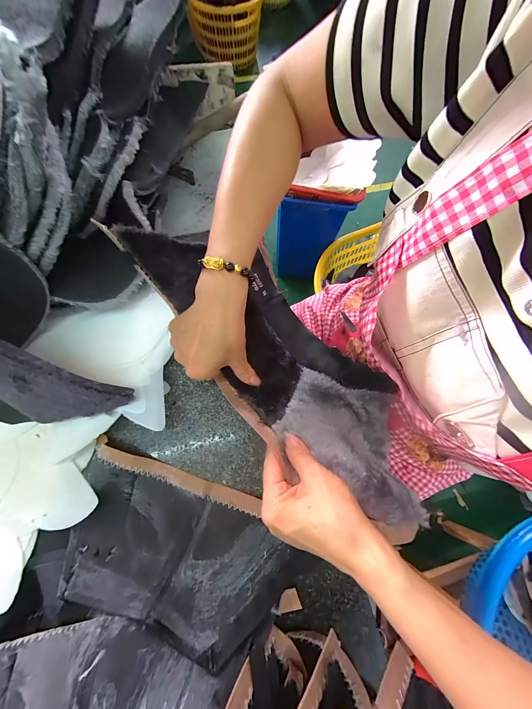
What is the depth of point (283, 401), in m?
0.229
